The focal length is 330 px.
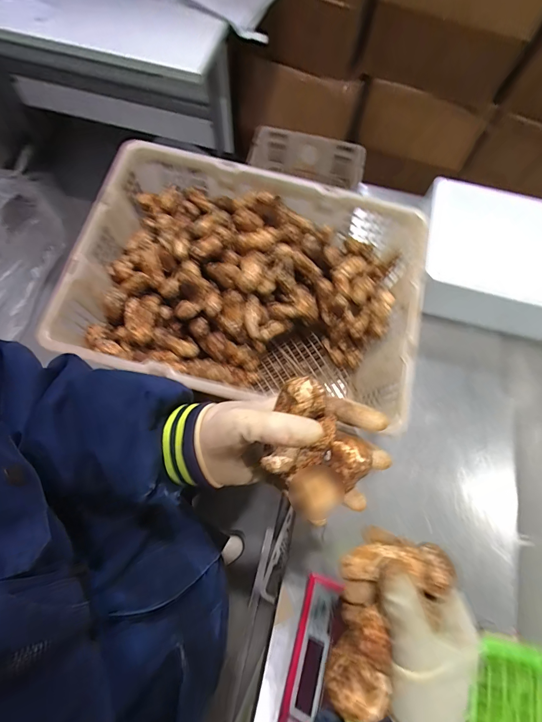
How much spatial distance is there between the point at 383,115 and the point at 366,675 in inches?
75.94

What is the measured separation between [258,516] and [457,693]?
102.9 cm

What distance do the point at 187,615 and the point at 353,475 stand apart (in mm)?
271

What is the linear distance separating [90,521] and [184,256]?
373 mm

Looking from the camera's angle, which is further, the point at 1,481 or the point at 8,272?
the point at 8,272

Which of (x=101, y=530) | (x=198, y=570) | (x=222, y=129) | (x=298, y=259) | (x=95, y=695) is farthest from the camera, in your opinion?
(x=222, y=129)

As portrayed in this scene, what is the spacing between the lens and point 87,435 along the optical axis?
25.5cm

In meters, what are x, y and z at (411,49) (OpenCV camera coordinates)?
(0.539, -1.192, 1.273)

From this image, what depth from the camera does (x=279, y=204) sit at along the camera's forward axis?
549 mm

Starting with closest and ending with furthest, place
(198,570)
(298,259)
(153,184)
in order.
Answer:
(198,570) → (298,259) → (153,184)

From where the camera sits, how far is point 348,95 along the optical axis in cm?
140.9

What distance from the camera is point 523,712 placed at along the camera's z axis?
0.385 metres

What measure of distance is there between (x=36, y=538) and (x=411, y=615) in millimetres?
228

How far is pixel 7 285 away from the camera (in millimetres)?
1369

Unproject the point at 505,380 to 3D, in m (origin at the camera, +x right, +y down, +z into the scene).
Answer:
(0.480, 0.041, 0.666)

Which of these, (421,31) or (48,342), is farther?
(421,31)

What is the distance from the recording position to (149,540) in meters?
0.359

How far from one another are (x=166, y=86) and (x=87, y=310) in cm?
125.5

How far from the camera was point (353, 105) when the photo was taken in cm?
145.5

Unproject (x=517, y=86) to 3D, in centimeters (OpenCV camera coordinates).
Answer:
(89.1, -99.2, 120.2)

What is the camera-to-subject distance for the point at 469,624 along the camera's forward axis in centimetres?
21.7

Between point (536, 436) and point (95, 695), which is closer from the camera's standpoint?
point (95, 695)

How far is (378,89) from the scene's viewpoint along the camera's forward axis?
1.417m
